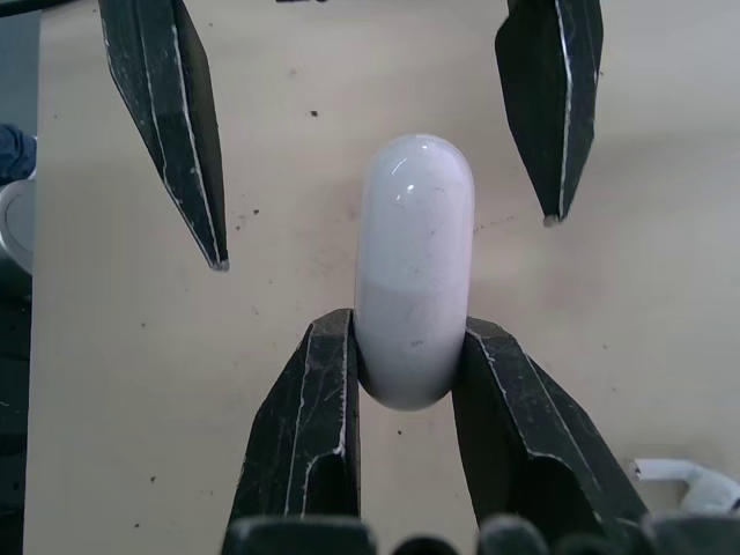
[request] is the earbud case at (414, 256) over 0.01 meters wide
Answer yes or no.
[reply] yes
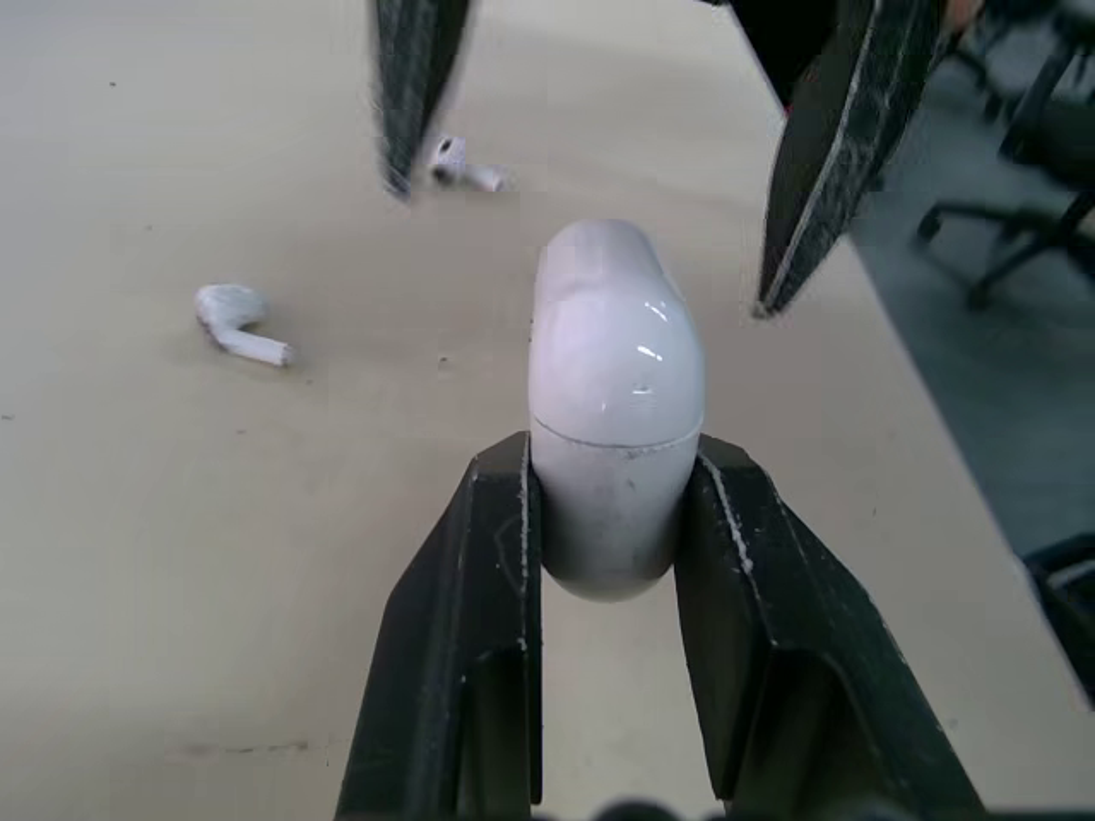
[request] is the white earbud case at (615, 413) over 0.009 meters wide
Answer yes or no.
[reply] yes
